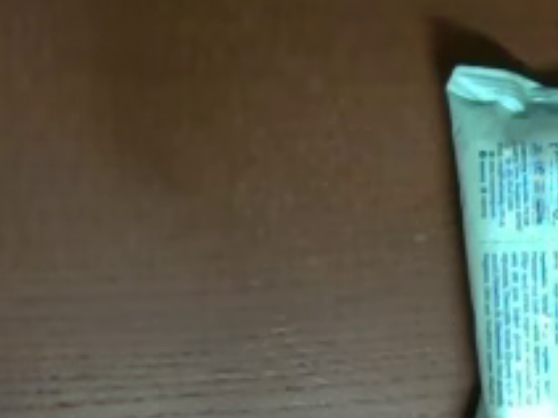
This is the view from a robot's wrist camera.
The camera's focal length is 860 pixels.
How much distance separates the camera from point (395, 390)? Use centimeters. 23.9cm
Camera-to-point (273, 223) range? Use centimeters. 23.4cm
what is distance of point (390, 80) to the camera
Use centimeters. 23.2cm
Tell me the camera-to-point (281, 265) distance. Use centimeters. 23.6cm
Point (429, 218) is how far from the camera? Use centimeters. 23.6cm
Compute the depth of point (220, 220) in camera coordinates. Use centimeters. 23.4cm
